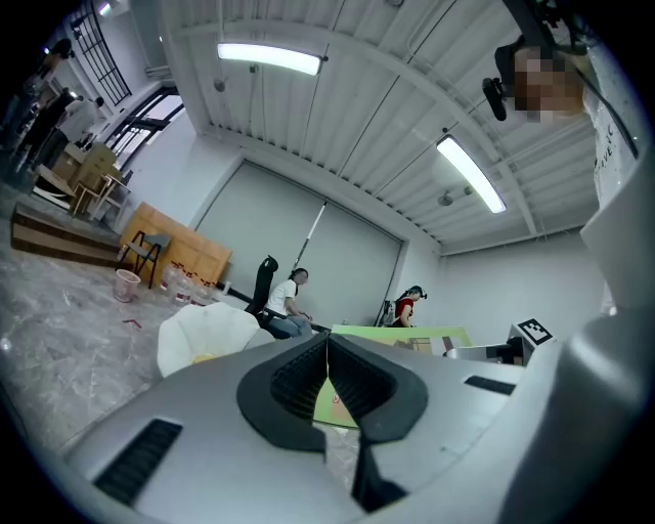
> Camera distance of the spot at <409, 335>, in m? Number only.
0.22
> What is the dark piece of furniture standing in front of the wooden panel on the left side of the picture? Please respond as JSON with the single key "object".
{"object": "chair"}
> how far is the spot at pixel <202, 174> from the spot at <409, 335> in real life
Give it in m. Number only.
3.03
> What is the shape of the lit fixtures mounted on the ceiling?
The lit ceiling fixtures are long and narrow, with a roughly rectangular shape.
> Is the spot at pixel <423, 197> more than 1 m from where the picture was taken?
yes
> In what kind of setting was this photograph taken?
A large indoor workspace
